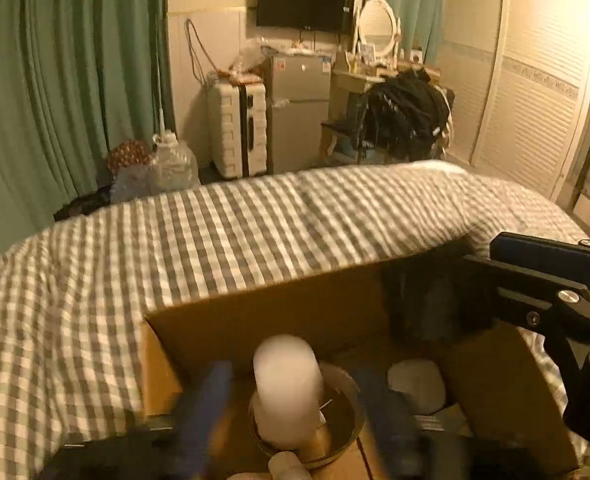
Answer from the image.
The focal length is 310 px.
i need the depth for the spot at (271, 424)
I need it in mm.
134mm from the camera.
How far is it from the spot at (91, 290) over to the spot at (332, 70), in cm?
Roughly 214.9cm.
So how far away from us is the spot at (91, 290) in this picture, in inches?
It's about 9.6in away.
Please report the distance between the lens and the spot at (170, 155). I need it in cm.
134.9cm.
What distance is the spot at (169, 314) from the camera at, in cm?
15.2cm from the camera.
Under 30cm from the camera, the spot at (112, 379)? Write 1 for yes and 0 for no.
1
